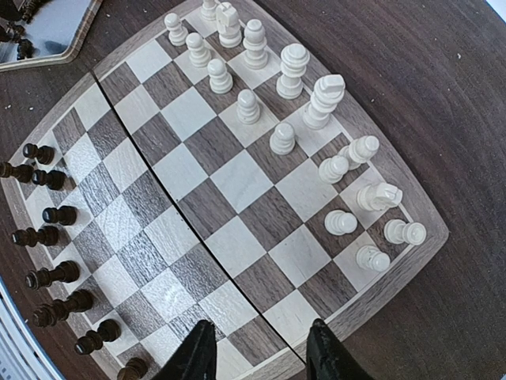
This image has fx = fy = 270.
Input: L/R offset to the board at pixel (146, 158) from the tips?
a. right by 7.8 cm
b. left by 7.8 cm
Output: b
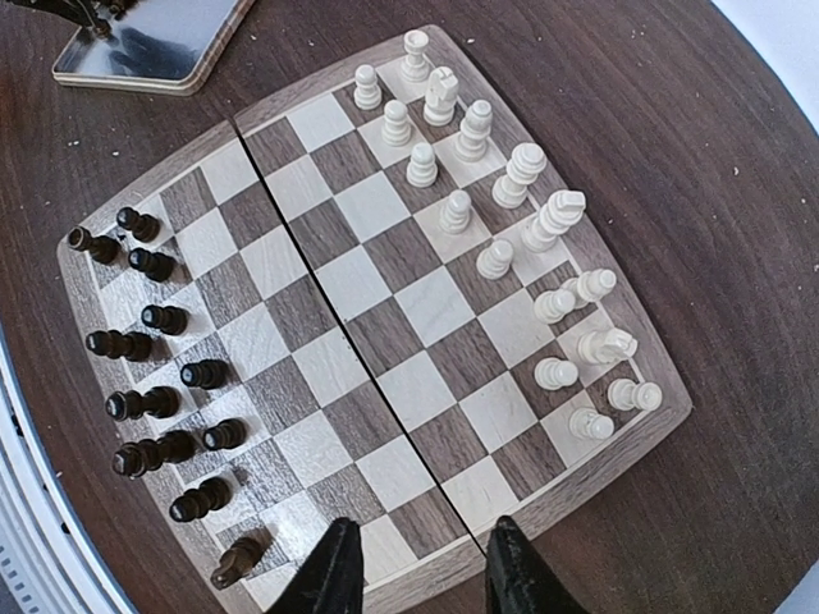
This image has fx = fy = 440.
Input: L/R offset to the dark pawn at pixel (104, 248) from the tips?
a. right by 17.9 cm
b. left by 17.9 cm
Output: b
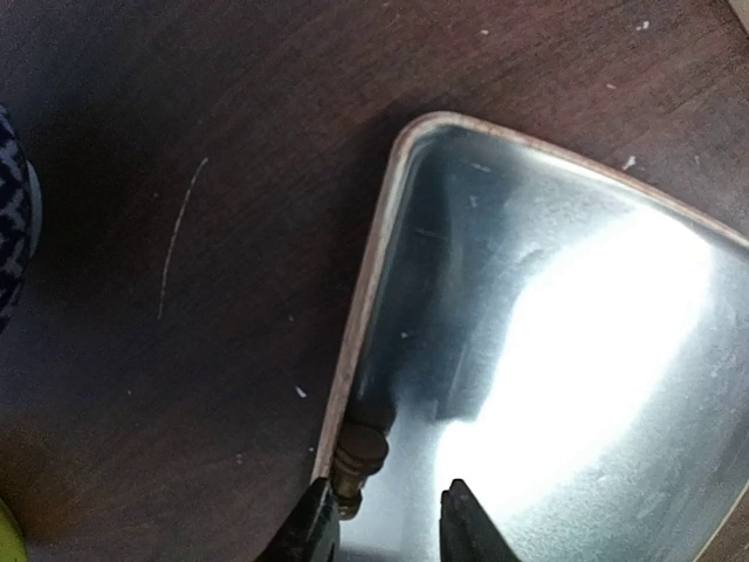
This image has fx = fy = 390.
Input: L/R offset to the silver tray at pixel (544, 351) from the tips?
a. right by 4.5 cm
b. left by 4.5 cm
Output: a
